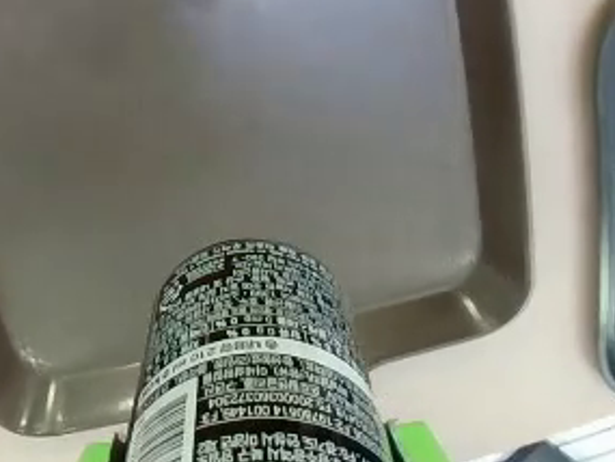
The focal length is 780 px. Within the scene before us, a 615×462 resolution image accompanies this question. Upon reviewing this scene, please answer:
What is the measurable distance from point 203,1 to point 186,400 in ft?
0.81

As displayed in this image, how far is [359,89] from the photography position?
36.3 cm

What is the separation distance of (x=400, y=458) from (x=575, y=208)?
0.32 metres

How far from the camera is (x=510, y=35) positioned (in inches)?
13.41

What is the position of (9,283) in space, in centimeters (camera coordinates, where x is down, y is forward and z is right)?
(2.6, 37.0, -14.9)

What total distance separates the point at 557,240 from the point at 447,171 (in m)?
0.08

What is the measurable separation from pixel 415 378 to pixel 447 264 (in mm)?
74

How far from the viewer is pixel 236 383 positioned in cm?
12.5

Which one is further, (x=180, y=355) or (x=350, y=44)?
(x=350, y=44)

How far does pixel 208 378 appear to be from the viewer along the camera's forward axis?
12.8 centimetres

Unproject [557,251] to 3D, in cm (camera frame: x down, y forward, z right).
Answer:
(1.1, 42.2, 14.1)

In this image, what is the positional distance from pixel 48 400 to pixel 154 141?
0.15m

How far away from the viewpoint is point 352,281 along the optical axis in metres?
0.40

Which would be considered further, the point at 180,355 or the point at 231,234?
the point at 231,234

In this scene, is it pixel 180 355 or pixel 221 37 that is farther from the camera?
pixel 221 37

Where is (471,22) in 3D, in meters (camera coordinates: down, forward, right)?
(-0.098, 0.355, 0.079)

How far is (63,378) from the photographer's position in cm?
39.5

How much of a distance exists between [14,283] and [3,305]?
14mm

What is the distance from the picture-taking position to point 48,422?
1.263 feet

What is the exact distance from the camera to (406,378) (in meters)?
0.44

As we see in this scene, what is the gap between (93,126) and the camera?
1.136 ft
